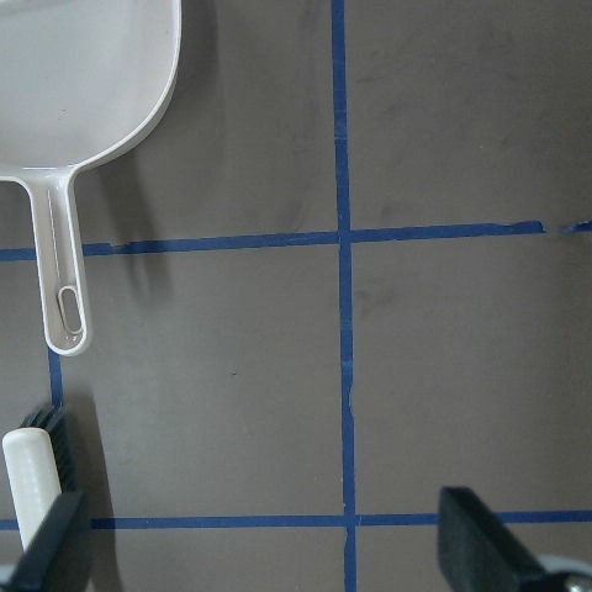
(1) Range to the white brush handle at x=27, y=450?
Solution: Depth: 0.436 m.
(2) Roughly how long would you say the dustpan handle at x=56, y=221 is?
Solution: I'd put the dustpan handle at x=56, y=221 at 0.124 m.
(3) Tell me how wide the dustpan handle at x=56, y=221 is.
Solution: I'd put it at 0.030 m.
